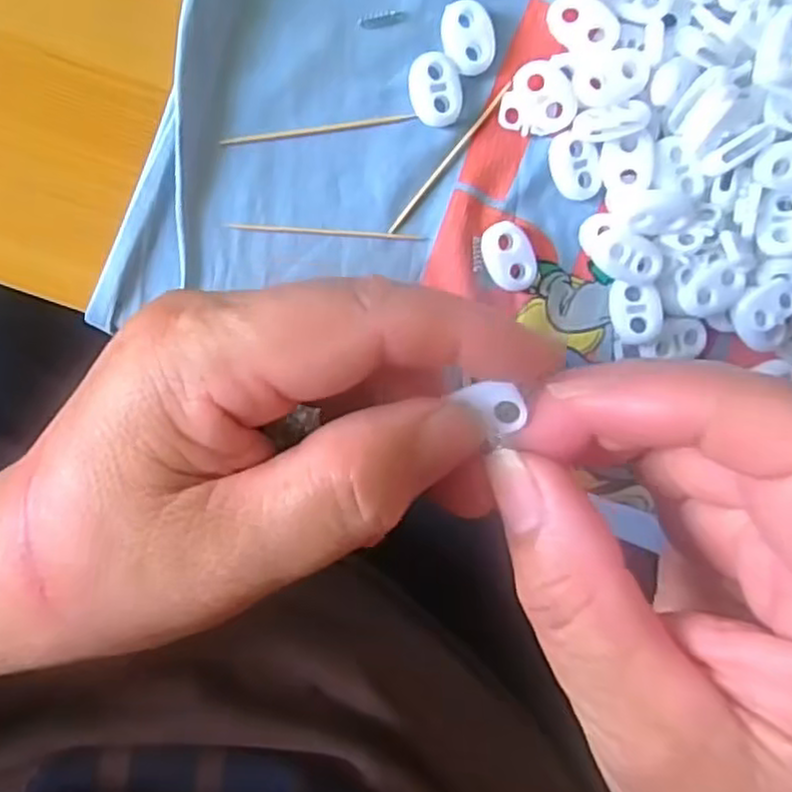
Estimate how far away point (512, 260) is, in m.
0.225
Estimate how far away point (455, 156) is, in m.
0.224
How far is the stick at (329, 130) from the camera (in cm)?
22.1
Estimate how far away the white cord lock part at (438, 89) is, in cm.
22.1
